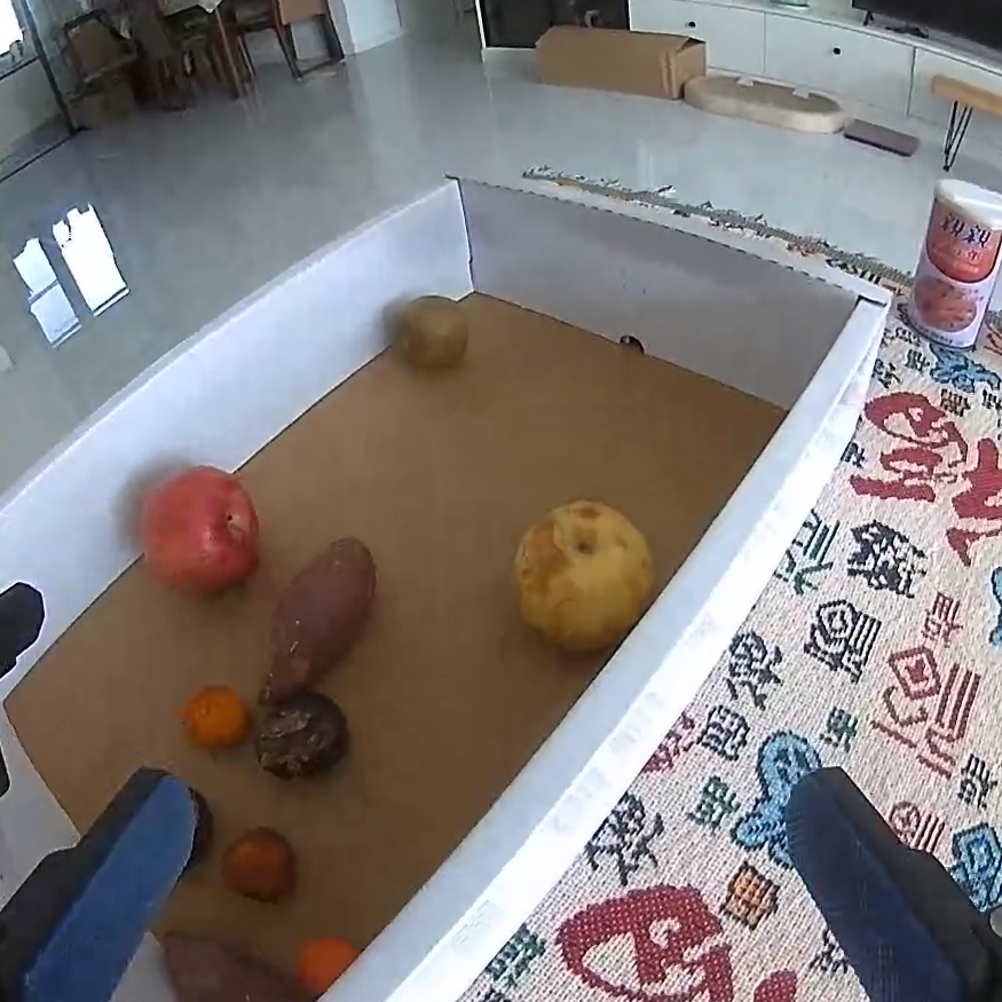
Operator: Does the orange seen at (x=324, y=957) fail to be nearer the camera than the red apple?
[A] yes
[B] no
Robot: B
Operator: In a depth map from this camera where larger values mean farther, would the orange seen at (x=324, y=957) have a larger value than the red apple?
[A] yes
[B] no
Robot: B
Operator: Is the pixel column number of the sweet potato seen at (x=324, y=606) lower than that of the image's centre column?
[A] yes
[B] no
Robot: A
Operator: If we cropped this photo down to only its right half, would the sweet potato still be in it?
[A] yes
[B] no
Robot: B
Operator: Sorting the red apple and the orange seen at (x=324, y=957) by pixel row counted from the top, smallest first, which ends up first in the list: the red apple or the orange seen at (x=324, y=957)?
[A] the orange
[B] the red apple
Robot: B
